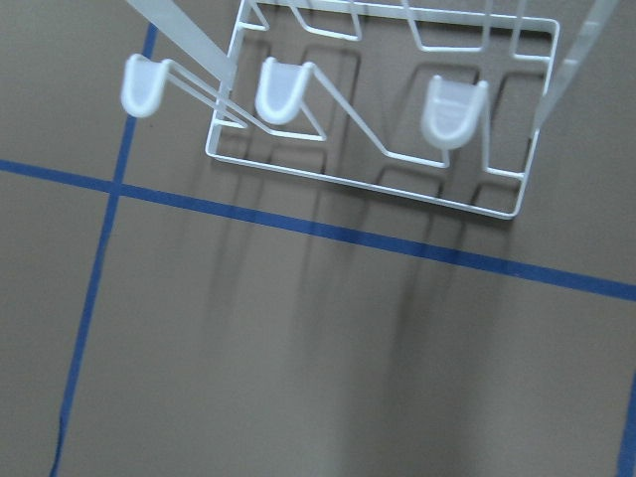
Where along the depth axis is pixel (548,128), counting from the camera, in inches? Write numbers in words. Answer: twelve inches
How far is pixel (462,456) away from pixel (443,297), in inches? Write numbers in words. Answer: four inches
Pixel (423,180) is less than 20 inches from camera, true? Answer: yes
distance pixel (516,65) and pixel (548,128)
(Unit: inches) Write numbers in words. Answer: two inches
Out of pixel (149,156) and pixel (516,65), which one is the farther away? Answer: pixel (149,156)
Less than 8 inches from the camera: is that where pixel (462,456) is? Answer: no
